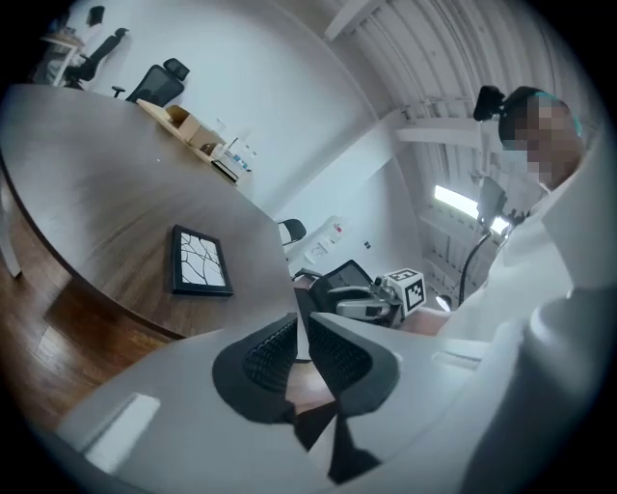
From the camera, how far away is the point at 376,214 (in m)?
2.24

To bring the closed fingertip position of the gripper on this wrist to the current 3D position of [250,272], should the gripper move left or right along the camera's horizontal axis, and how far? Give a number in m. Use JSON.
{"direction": "left", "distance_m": 0.152}

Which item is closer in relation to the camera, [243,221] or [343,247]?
[243,221]

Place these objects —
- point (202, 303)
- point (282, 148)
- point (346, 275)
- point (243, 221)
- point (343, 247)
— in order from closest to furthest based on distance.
point (202, 303) → point (243, 221) → point (346, 275) → point (282, 148) → point (343, 247)

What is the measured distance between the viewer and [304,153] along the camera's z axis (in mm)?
1527

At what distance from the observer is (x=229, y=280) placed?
27.5cm

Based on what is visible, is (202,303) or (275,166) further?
(275,166)

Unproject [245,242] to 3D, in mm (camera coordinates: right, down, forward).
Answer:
(-192, -10, 432)

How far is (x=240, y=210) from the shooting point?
565mm

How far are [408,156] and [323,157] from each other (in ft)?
4.32

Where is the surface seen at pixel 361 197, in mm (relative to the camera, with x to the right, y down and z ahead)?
(792, -716, 2016)

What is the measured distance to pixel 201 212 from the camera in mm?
338

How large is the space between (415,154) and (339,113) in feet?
4.23

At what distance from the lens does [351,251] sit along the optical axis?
2.52 metres

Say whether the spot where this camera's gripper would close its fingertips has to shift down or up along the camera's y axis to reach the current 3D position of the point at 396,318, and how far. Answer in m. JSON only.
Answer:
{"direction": "down", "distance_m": 0.078}

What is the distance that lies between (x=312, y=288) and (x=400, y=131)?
6.831ft

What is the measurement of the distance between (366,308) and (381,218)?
8.024 ft

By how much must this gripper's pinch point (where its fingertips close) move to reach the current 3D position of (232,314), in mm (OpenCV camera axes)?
(-136, 65, 112)

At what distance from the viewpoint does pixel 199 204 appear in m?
0.35

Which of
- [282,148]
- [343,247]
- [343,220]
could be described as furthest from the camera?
[343,247]

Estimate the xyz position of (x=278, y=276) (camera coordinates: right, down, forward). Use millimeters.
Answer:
(-92, 97, 450)

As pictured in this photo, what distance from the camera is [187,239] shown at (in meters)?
0.23

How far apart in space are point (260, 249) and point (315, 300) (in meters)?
0.79

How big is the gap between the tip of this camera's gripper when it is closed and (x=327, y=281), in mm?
1092

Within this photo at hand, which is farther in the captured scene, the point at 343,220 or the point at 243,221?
the point at 343,220

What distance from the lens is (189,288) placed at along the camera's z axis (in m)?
0.17

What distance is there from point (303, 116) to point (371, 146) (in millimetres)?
859
